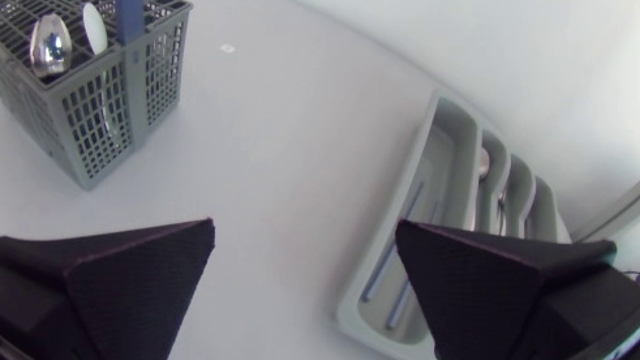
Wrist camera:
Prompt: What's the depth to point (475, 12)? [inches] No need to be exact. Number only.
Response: 18

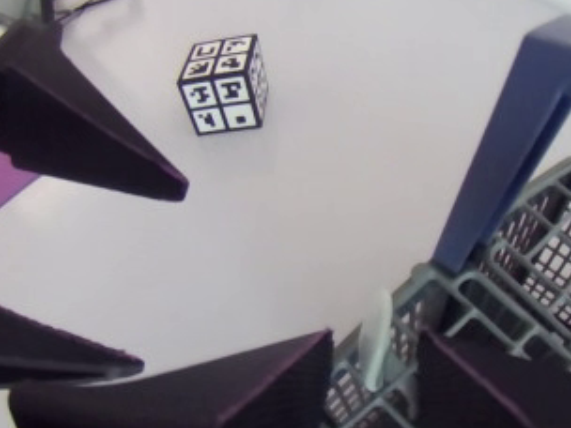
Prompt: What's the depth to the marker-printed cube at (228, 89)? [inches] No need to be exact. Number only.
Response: 13

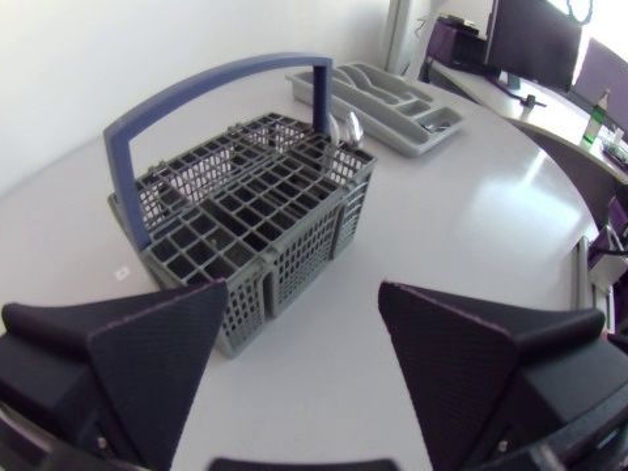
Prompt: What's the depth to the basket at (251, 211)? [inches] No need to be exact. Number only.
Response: 9

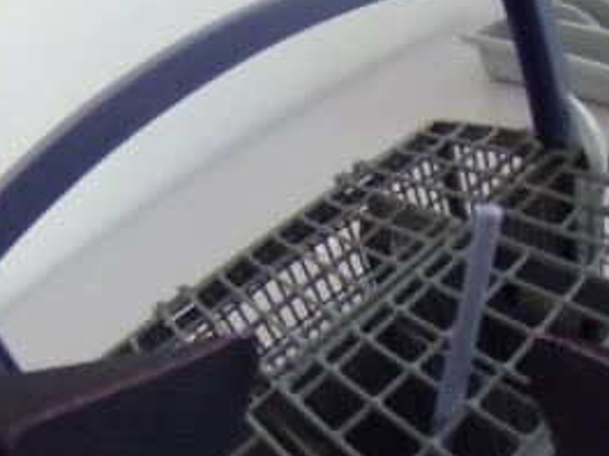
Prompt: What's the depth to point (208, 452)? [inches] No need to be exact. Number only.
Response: 3

